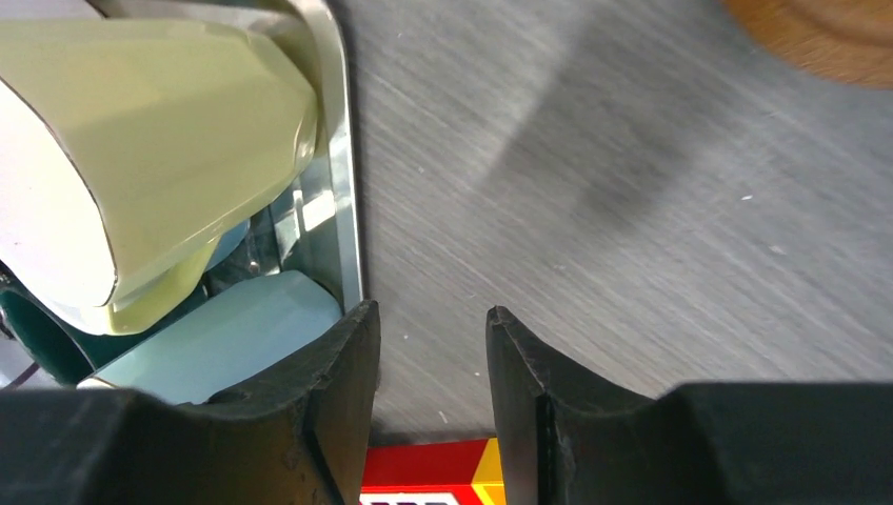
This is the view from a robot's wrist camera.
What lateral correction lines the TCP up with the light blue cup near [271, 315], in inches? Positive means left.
3.5

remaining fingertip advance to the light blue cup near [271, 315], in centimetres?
5.4

